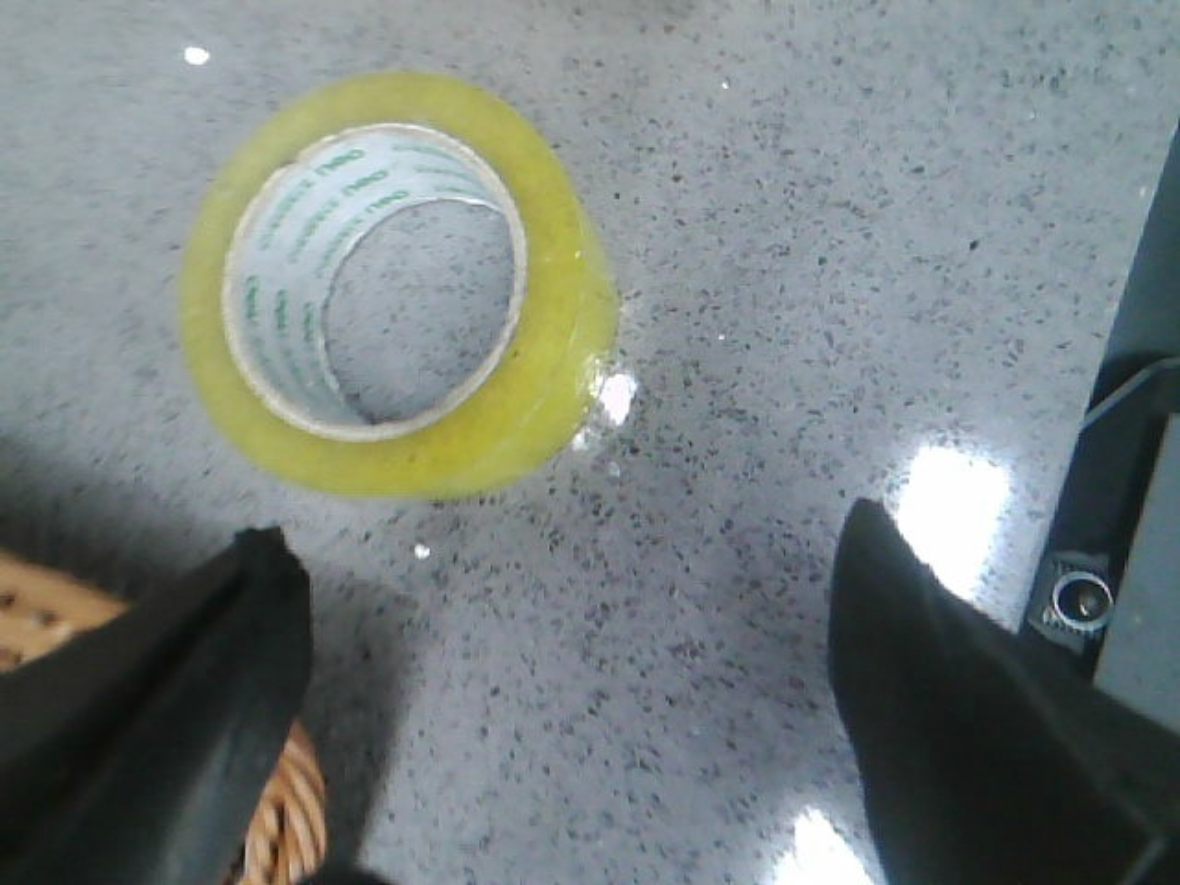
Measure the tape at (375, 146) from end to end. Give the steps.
Real size ≈ 11.4 cm
Edge pixels: (181, 284), (611, 284)
Size in the image = 611 − 181 = 430 px
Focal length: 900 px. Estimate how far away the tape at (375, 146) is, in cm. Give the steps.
Depth = focal length × real size ÷ size in the image = 900 × 11.4 ÷ 430 = 23.9 cm
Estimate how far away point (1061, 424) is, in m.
0.236
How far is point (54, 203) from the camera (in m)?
0.311
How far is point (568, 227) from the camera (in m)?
0.221
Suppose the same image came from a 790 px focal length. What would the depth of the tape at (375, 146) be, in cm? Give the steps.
Depth = focal length × real size ÷ size in the image = 790 × 11.4 ÷ 430 = 20.9 cm
